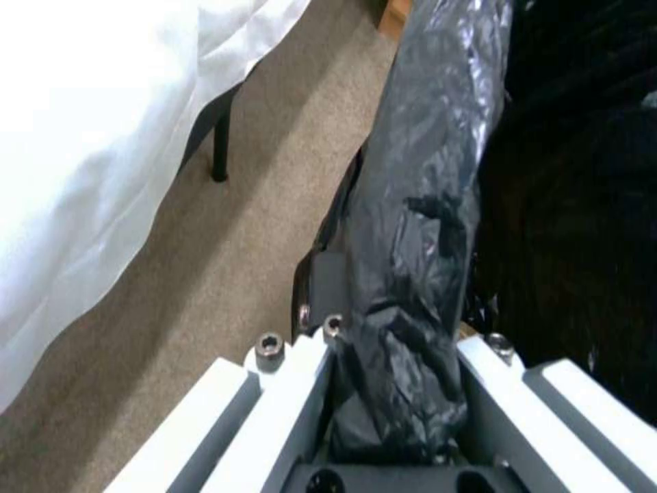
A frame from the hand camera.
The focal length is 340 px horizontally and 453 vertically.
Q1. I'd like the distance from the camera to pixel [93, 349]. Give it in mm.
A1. 462 millimeters.

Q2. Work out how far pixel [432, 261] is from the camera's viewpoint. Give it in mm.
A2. 74 millimeters.

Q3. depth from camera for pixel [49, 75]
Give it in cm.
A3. 10 centimeters.

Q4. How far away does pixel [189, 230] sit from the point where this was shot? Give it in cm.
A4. 57 centimeters.

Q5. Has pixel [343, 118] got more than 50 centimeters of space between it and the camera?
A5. Yep.

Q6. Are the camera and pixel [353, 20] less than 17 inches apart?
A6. Nope.

